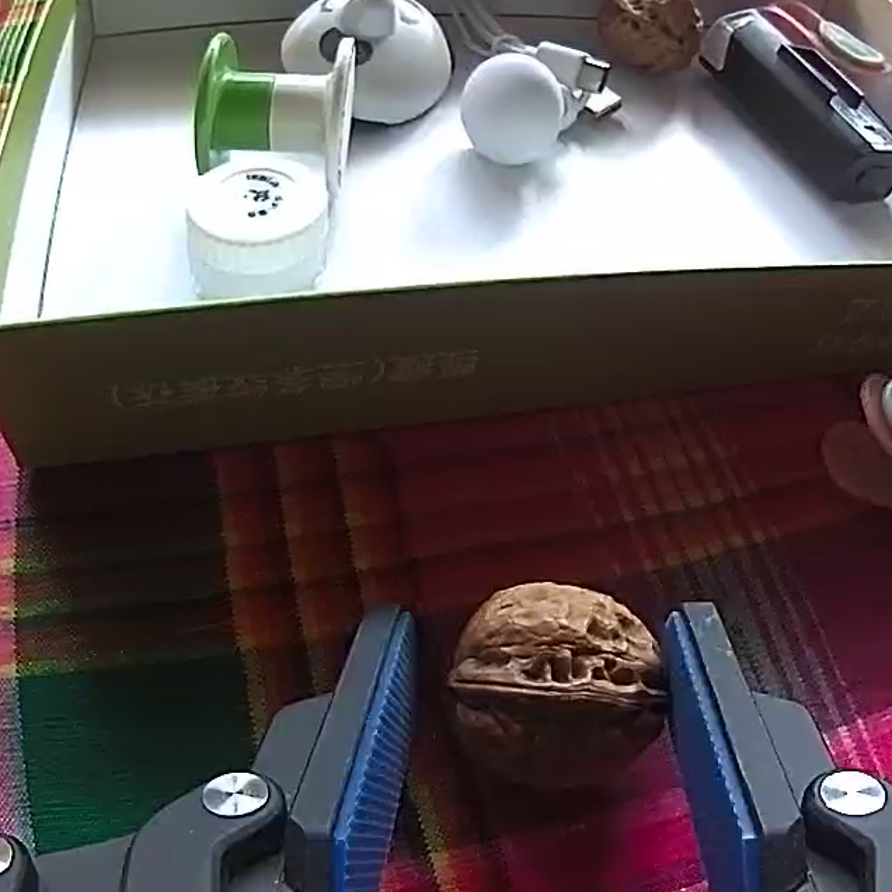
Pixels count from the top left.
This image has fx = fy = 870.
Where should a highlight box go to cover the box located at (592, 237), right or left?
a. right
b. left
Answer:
a
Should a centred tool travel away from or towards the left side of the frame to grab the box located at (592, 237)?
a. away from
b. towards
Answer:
a
